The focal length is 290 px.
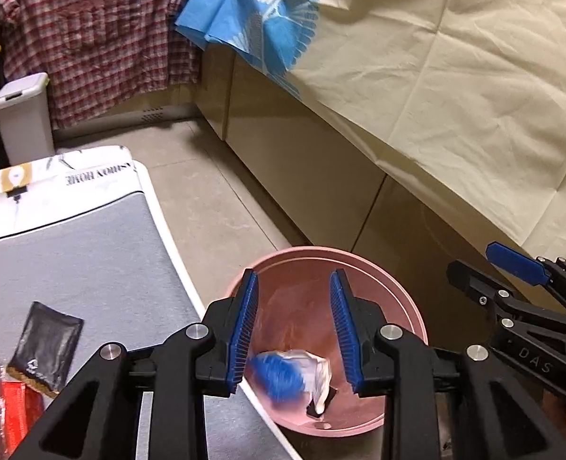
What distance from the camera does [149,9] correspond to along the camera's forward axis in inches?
29.26

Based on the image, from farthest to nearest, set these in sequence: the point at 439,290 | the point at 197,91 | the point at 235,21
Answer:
1. the point at 197,91
2. the point at 235,21
3. the point at 439,290

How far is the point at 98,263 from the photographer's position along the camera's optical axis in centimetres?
27.0

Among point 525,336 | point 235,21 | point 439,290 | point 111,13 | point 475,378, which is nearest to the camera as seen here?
point 475,378

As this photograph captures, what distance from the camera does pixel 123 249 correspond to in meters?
0.288

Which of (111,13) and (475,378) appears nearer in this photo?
(475,378)

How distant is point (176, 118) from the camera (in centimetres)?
117.6

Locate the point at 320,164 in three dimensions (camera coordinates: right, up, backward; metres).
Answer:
(0.073, 0.128, -0.559)

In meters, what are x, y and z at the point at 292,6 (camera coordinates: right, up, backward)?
(0.012, 0.385, -0.397)

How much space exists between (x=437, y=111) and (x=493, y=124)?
0.069 metres

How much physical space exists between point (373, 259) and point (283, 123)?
0.357m

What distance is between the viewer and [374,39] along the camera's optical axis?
12.13 inches

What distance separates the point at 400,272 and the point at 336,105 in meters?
0.286

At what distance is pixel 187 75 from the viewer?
100.5 centimetres

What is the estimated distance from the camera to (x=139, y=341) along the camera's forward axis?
0.732ft

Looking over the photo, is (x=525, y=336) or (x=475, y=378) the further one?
(x=525, y=336)

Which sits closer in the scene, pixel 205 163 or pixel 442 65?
pixel 442 65

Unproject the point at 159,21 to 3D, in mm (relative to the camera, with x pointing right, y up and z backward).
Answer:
(-471, 747, -796)

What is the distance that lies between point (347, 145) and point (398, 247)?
7.57 inches

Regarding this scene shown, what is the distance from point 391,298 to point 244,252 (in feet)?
1.482

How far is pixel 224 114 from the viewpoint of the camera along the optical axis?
0.871 meters

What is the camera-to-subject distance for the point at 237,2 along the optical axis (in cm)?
56.0

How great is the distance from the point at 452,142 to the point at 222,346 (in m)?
0.298
